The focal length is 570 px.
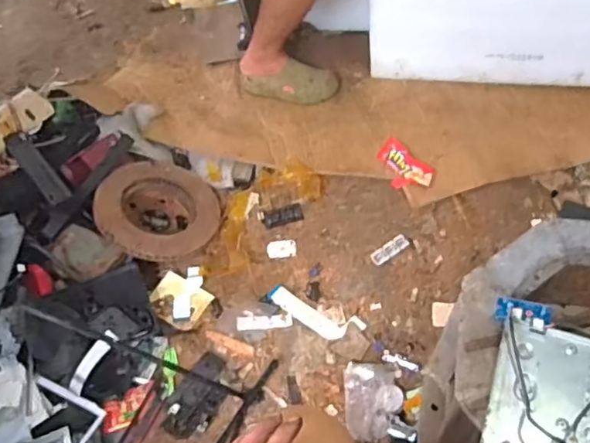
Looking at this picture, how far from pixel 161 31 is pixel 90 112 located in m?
0.488

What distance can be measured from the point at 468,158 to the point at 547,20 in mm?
463

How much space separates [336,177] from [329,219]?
0.346 ft

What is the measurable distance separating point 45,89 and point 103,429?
83.2cm

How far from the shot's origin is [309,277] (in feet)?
4.046

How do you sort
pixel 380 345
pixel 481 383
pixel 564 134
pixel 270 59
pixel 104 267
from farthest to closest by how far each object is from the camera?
pixel 270 59 → pixel 564 134 → pixel 104 267 → pixel 380 345 → pixel 481 383

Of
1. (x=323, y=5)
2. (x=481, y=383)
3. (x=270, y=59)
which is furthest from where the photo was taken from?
(x=323, y=5)

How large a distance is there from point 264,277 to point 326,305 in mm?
148

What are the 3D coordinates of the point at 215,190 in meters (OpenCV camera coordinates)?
(-0.177, -0.073, 1.365)

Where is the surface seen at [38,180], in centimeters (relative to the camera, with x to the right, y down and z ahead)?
(-49.5, -8.3, 121.8)

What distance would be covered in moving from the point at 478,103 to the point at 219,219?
0.750 metres

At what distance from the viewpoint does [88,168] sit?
1.283m

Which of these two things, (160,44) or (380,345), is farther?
(160,44)

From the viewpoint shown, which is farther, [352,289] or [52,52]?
[52,52]

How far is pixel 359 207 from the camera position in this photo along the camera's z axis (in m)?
1.315

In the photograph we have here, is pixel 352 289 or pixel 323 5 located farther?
pixel 323 5

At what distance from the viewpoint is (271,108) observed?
152.6 cm

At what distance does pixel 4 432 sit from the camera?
36.96 inches

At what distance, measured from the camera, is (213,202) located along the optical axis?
1.329 metres

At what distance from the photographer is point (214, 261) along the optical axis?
125.0 cm

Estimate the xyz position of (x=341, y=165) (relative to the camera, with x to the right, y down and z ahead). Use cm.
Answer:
(11.3, -13.3, 136.1)

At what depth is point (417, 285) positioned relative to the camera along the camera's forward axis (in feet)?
3.911

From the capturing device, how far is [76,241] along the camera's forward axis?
1.237 metres
